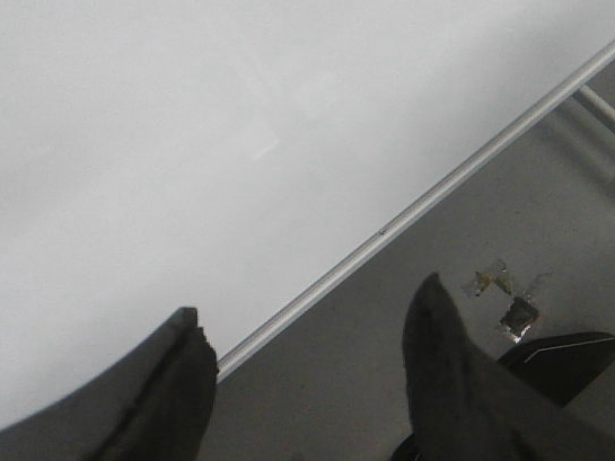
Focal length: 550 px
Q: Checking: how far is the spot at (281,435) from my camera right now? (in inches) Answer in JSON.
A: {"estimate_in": 42.0}
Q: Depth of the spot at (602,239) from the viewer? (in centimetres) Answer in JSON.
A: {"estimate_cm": 113.7}
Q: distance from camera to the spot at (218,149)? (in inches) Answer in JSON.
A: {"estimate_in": 12.7}
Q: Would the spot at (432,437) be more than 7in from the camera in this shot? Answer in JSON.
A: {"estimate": false}
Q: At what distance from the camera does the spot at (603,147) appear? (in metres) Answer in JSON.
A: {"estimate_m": 1.193}
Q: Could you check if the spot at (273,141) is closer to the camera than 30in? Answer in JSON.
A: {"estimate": true}
